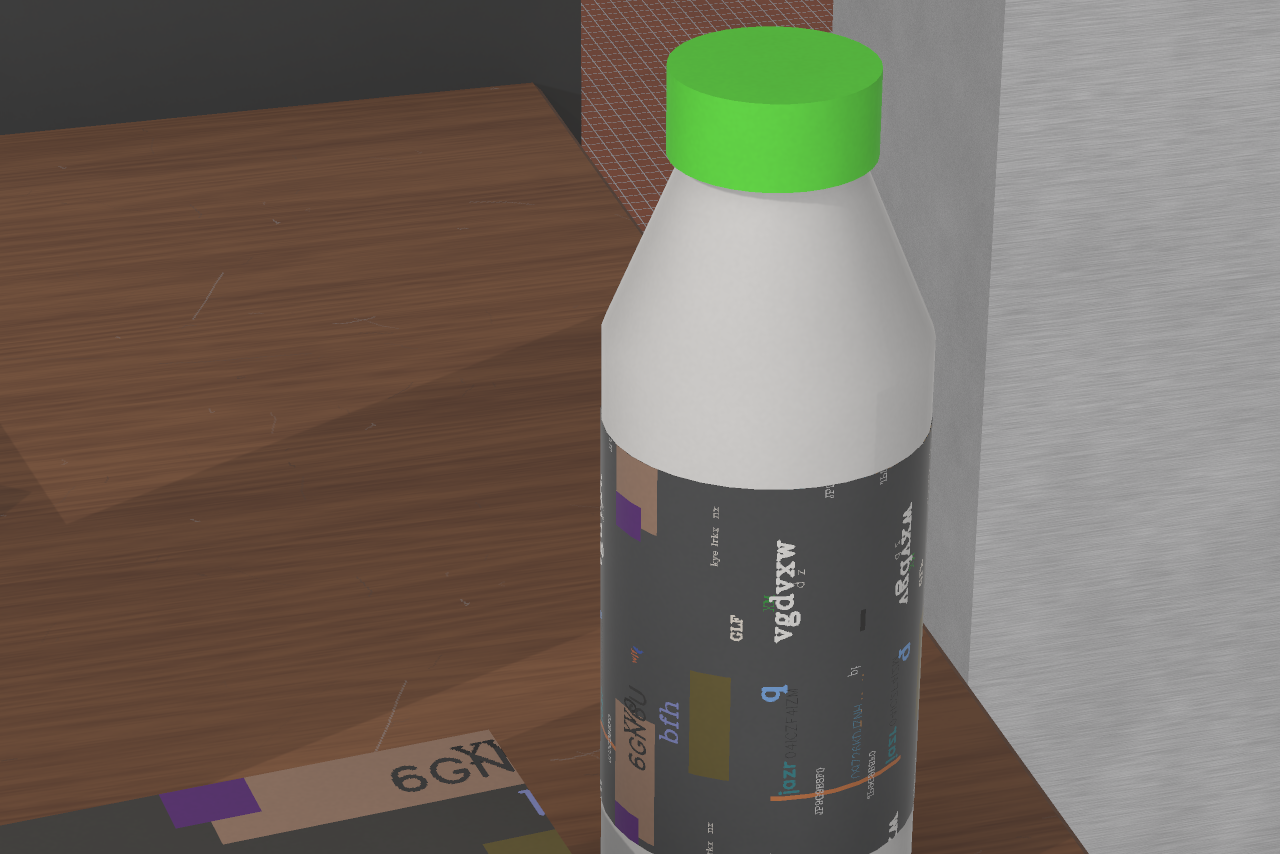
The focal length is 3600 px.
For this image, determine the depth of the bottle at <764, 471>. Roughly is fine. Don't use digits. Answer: Fifty centimetres
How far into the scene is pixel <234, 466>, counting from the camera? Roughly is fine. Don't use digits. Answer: Sixty-eight centimetres
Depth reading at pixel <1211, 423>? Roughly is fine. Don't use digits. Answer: One hundred fifty-nine centimetres
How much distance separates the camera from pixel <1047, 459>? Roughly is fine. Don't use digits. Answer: One hundred fifty-seven centimetres
